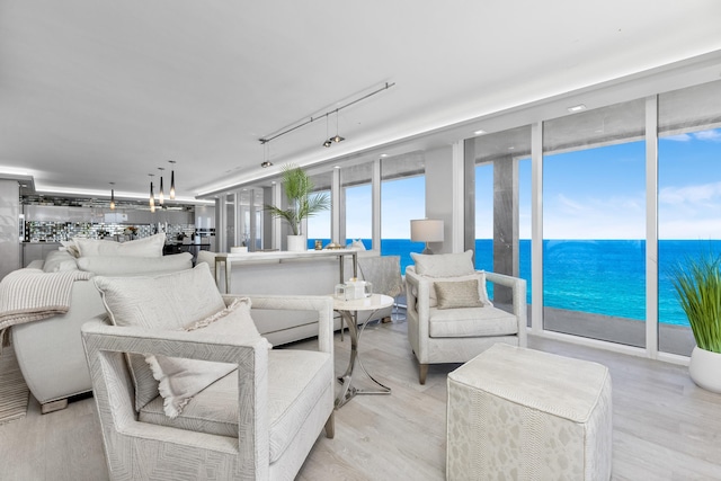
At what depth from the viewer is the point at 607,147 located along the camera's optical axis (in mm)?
3424

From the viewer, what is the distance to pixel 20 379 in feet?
7.96

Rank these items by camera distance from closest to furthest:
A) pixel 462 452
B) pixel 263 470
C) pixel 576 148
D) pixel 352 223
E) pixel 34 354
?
pixel 263 470, pixel 462 452, pixel 34 354, pixel 576 148, pixel 352 223

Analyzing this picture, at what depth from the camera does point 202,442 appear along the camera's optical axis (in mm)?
1093

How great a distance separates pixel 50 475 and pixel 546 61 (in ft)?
13.7

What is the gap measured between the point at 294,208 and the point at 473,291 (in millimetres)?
1783

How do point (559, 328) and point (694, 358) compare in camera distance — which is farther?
point (559, 328)

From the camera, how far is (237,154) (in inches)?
242

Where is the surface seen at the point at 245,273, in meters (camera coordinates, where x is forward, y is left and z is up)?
(2.86, 1.02, -0.29)

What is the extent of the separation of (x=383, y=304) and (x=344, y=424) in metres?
0.73

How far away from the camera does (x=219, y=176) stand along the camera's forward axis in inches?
321

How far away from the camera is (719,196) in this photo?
9.27ft

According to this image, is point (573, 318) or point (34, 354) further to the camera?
point (573, 318)

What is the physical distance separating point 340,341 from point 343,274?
724mm

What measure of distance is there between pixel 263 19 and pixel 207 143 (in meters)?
3.60

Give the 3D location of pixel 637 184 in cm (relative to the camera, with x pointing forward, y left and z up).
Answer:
(323, -275, 56)

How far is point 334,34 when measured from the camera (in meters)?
2.41

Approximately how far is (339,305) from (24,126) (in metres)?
5.44

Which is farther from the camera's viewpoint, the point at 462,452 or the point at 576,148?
the point at 576,148

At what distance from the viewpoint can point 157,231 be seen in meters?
11.8

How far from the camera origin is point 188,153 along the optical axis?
598 centimetres

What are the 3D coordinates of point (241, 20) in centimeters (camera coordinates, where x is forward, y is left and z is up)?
(225, 83, 153)

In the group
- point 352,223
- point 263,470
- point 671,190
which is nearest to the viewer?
point 263,470
